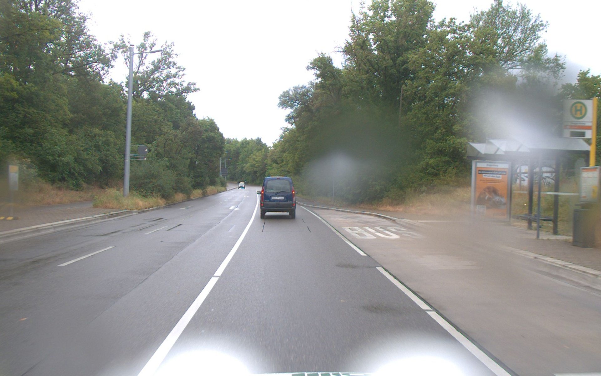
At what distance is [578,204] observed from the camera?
13.2m

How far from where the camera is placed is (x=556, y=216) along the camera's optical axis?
55.7 feet

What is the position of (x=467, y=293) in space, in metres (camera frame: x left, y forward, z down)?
(-2.37, 7.37, 1.50)

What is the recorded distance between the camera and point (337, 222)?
2057cm

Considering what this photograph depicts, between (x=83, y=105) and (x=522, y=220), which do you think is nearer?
(x=522, y=220)

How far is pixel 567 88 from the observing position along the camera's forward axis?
5793cm

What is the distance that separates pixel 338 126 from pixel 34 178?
66.9ft

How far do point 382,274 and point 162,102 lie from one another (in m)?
69.8

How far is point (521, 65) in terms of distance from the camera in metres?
21.4

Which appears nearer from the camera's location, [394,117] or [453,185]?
[453,185]

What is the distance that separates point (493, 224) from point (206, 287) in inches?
515

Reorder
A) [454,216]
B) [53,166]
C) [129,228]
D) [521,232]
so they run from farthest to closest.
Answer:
[53,166] → [454,216] → [129,228] → [521,232]

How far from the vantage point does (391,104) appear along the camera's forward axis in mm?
37351

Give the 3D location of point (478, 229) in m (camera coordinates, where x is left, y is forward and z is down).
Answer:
(-5.44, 15.85, 1.33)

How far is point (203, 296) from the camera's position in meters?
6.84

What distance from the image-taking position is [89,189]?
127 ft

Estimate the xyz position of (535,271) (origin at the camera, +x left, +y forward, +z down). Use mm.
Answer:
(-4147, 9111, 1491)

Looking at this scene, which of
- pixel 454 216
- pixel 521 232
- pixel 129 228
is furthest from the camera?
pixel 454 216

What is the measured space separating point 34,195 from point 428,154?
22.8m

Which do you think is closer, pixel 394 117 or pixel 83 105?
pixel 394 117

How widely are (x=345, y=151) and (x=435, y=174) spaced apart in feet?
28.5

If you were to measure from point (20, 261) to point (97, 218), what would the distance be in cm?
1051

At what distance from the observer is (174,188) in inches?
1426
